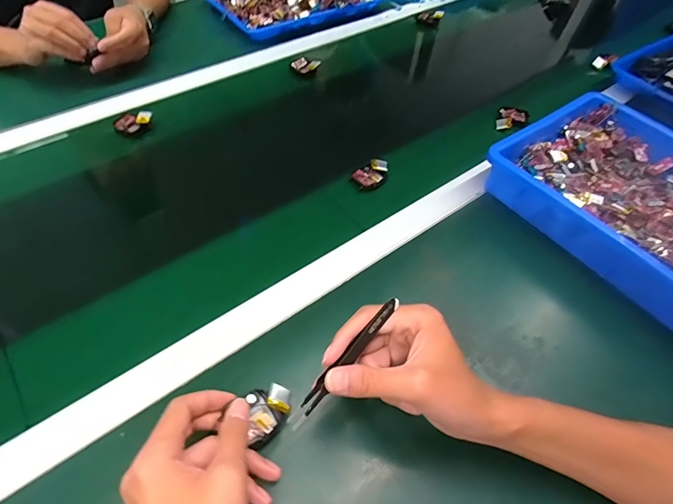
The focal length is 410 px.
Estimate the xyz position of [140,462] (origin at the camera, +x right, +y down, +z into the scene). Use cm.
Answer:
(-12.4, 13.3, 24.8)

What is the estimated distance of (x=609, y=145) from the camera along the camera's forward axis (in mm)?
569

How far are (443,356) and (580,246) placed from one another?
0.906ft

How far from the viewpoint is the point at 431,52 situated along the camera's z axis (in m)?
2.133

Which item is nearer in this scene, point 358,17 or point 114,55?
point 114,55

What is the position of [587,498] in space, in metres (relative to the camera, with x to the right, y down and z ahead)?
(0.197, 0.196, 0.333)

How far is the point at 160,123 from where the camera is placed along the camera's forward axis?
76.6 cm

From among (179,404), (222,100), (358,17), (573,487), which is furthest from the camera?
(358,17)

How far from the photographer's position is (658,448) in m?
0.314

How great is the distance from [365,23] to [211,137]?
16.10 inches

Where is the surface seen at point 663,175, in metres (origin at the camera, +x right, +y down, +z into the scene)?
(0.432, -0.102, 0.565)

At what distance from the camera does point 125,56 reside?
0.641 meters

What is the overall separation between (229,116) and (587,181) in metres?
0.598

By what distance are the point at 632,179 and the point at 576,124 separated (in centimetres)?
10.8

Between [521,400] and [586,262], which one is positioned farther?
[586,262]

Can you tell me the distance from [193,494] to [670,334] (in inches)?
18.92

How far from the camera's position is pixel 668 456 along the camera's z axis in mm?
313

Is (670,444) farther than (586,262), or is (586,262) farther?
(586,262)

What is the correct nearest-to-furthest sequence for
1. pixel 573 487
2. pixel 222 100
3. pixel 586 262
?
pixel 573 487 → pixel 586 262 → pixel 222 100

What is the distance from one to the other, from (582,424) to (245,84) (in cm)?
69.5

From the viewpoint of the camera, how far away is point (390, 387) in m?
0.283

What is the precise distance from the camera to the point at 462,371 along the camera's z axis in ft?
0.996

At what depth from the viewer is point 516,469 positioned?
1.158ft
